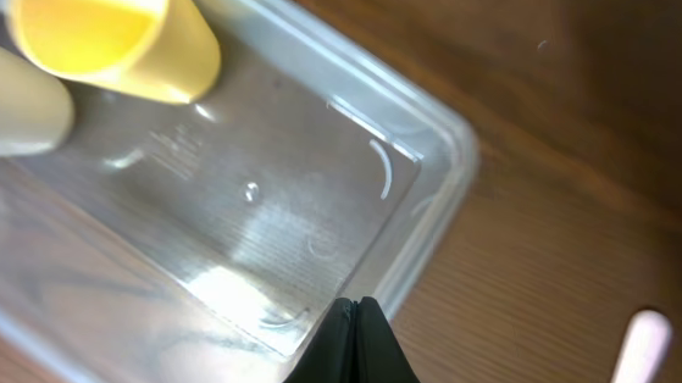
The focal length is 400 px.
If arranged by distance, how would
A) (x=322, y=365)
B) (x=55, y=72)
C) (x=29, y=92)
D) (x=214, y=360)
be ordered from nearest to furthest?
(x=322, y=365) < (x=55, y=72) < (x=29, y=92) < (x=214, y=360)

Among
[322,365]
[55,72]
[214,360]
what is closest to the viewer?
[322,365]

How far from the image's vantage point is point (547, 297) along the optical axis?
0.249 metres

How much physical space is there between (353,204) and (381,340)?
0.625 ft

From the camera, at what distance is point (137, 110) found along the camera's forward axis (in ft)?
0.901

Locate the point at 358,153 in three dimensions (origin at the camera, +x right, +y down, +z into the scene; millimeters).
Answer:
(11, -25, 259)

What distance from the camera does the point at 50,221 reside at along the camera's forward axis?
283 mm

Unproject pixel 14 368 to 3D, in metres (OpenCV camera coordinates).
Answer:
(-0.233, 0.126, 0.288)

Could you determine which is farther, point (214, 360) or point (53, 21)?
point (214, 360)

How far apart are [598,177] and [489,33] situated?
0.115 meters

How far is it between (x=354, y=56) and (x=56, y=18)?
0.161 m

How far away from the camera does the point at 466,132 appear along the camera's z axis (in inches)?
9.94

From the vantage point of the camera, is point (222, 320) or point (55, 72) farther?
point (222, 320)

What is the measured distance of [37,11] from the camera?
0.188 m

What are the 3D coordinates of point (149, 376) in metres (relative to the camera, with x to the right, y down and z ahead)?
(-0.132, 0.128, 0.277)

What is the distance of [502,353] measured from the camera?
0.253m

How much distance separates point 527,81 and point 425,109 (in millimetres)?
67

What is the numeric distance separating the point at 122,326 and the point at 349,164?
19.4 cm

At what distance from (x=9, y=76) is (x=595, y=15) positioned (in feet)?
1.141

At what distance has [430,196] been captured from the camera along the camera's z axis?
0.838ft

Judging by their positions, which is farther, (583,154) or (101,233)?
(101,233)

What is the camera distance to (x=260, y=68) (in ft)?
0.869

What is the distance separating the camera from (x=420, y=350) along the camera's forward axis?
10.17 inches
